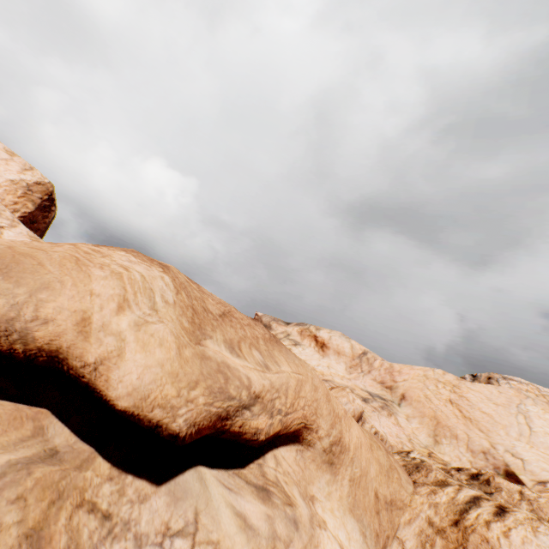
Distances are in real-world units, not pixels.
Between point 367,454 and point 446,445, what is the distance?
14319 millimetres

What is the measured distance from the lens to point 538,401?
20578 millimetres

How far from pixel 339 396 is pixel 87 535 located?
1104 cm

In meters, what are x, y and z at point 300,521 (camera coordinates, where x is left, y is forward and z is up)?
(-0.52, 5.49, -4.93)

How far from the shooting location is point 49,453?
13.3ft

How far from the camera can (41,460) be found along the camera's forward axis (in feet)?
12.6

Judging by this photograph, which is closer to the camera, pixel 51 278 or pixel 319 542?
pixel 51 278

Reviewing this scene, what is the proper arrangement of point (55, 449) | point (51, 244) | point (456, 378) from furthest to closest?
point (456, 378) > point (51, 244) > point (55, 449)

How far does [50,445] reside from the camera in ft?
13.6

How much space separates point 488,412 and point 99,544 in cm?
2463

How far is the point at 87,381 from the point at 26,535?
1.72 metres

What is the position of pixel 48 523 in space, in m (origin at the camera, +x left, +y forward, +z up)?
(2.83, 3.44, -3.12)

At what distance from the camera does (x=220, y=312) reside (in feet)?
23.5

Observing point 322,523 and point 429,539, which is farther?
point 429,539

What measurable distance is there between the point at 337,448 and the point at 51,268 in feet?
26.2

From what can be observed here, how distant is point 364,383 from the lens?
26141 millimetres

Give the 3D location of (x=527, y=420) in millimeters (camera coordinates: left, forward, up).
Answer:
(-16997, 18406, -9807)

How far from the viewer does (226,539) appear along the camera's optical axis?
4707mm

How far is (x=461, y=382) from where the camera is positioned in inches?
925

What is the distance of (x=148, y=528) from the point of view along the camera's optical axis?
435cm

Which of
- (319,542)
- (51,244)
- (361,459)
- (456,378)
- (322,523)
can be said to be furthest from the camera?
(456,378)

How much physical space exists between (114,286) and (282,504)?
5.44 metres

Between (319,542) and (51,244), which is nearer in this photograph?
(51,244)
